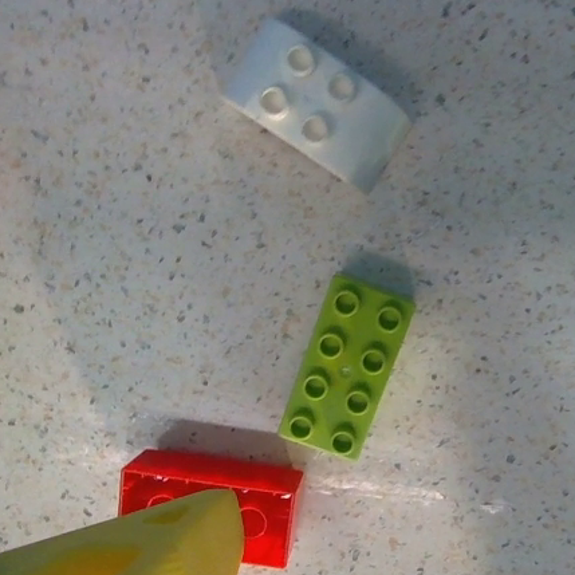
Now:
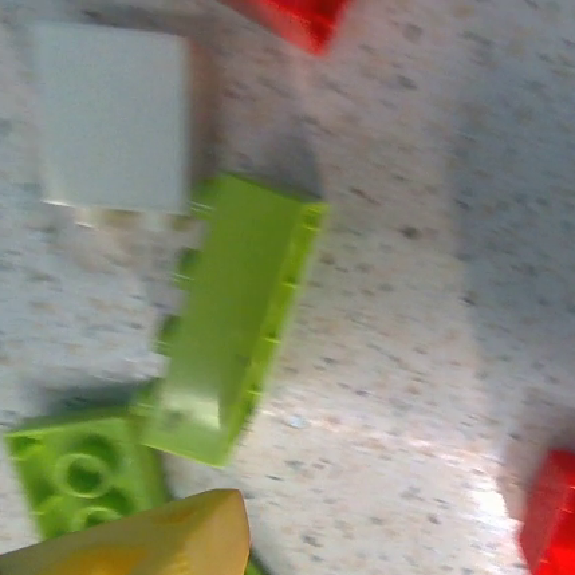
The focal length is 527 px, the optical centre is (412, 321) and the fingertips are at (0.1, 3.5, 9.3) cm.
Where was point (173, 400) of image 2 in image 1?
out of view
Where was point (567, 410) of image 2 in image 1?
[163, 420]
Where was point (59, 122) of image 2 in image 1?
out of view
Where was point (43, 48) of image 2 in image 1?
out of view
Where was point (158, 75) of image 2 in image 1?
out of view
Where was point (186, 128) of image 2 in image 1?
out of view
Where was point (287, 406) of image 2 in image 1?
out of view
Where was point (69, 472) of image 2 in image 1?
out of view
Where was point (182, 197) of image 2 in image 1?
out of view
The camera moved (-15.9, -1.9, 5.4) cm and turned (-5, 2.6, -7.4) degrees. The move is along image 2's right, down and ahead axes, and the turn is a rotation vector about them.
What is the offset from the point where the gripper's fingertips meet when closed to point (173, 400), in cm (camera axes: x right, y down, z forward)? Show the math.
Same point in image 1: out of view, so can't triangulate
Estimated depth ~ 11.3 cm
Right of the camera = (x - centre x) * depth / focal length = (173 - 412) * 11.3 / 527 = -5.1 cm
Down from the camera = (y - centre y) * depth / focal length = (400 - 321) * 11.3 / 527 = 1.7 cm
From the fingertips = (right, down, depth) - fingertips = (-5.1, 1.7, 11.3) - (0.1, 3.5, 9.3) = (-5.2, -1.8, 2.0) cm
Between the fingers? no
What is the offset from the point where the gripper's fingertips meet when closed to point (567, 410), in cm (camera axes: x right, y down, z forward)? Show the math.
Same point in image 1: (163, 420)
Lens distortion: small
Corrected for the turn = (163, 420) rotated by (5, -2.6, 7.4) degrees = (128, 340)
Disparity in x = 128 - 567 = -439 px
Pixels from centre = 128 - 412 = -284 px
Depth = (focal length * move right - pixels from centre * move ahead) / disparity = (527 * (-15.9) - (-284) * 5.4) / (-439) = (-8379.3 - (-1533.6)) / (-439) = -6845.7 / (-439) = 15.6 cm
Right of the camera = (x - centre x) * depth / focal length = (567 - 412) * 15.6 / 527 = 4.6 cm
Down from the camera = (y - centre y) * depth / focal length = (410 - 321) * 15.6 / 527 = 2.6 cm
From the fingertips = (right, down, depth) - fingertips = (4.6, 2.6, 15.6) - (0.1, 3.5, 9.3) = (4.5, -0.9, 6.3) cm
Between the fingers? no
